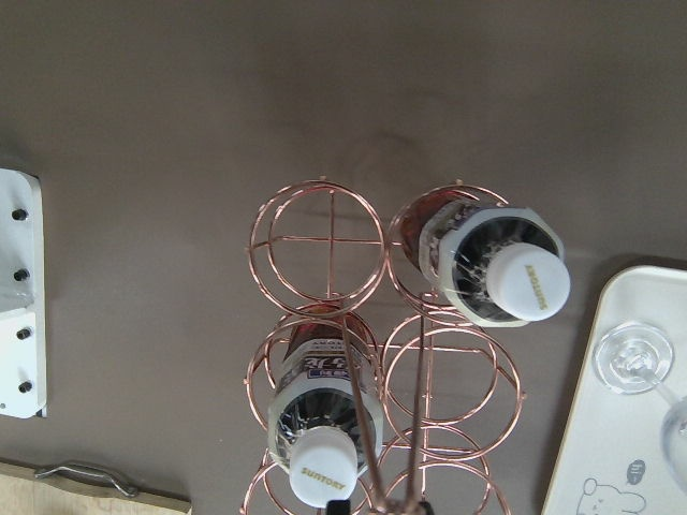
am i right that the point at (332,483) is further from camera than the point at (200,190)
True or false?
False

Tell me how far into the scene the point at (589,170) sits, measured from the camera. A rough figure will do. Answer in a sentence.
Its depth is about 16 inches.

Please report the distance between the lens and the point at (371,174). A rough figure will do. Answer in a sentence.
The point at (371,174) sits about 17 inches away.

At what distance from the camera does the point at (339,123) appear? A rough figure will do. Tell me briefly.
16 inches.

Please tell me the depth of the point at (162,275) as seen from the camera. A rough figure will do. Tell me briefly.
Maybe 18 inches.

From the camera, how far is the point at (97,270)? A rough figure will do. Tell me briefly.
19 inches from the camera.

